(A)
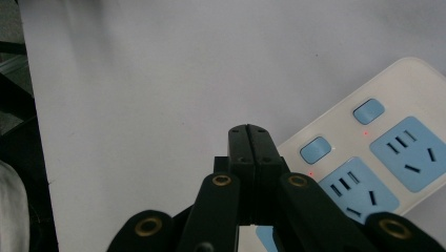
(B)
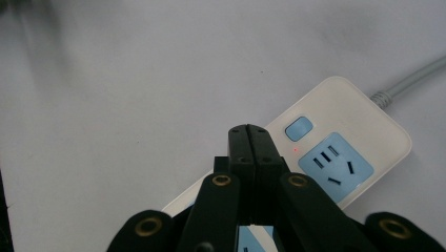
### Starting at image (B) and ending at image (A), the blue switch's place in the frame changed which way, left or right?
right

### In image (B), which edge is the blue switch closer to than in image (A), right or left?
left

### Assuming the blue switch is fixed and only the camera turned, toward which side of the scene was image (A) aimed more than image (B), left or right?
left

